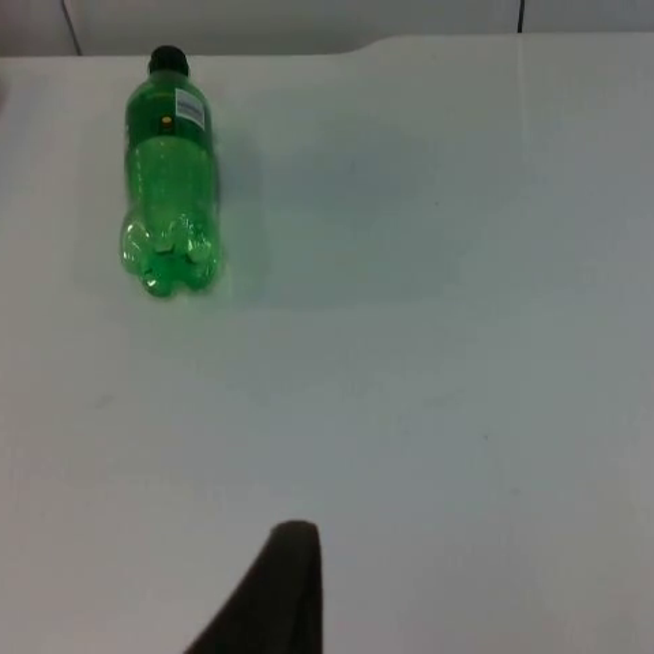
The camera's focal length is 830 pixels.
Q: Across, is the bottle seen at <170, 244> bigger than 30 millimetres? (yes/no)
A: yes
